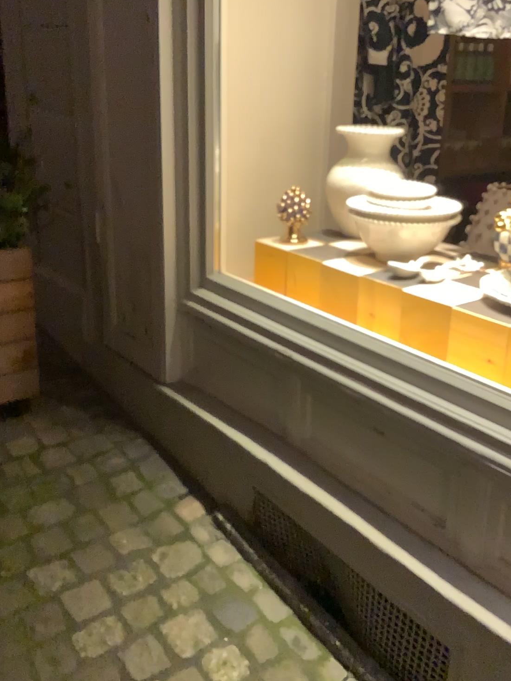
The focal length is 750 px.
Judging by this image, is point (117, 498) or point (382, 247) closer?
point (382, 247)

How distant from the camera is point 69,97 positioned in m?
2.40

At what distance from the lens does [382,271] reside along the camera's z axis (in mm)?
1744

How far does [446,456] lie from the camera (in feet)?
4.66

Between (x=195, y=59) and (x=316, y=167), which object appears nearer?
(x=195, y=59)

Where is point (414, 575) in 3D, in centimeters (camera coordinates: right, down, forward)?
(30, 44, 144)

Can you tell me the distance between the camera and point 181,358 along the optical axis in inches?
86.7

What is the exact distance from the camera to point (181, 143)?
196cm

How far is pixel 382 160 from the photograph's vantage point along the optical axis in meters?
2.05

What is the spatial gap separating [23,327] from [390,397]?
1221 mm

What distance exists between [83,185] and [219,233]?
1.91 feet

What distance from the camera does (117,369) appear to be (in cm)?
244

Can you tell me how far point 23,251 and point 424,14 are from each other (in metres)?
1.40

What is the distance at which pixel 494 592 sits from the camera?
1369 mm

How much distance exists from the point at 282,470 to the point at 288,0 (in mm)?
1280

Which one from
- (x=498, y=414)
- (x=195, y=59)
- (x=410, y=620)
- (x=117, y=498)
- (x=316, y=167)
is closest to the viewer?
(x=498, y=414)

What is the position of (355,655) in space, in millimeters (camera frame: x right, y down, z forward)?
(211, 662, 1614)

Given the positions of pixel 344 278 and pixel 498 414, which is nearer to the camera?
pixel 498 414

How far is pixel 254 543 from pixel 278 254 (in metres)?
0.75

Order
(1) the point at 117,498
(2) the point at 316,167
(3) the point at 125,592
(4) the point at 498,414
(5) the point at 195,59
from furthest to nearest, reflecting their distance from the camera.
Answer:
(2) the point at 316,167
(1) the point at 117,498
(5) the point at 195,59
(3) the point at 125,592
(4) the point at 498,414

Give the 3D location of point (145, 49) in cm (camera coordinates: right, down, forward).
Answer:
(-29, -78, 198)

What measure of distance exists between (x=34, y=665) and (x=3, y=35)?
218cm

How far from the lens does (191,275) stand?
2.11m
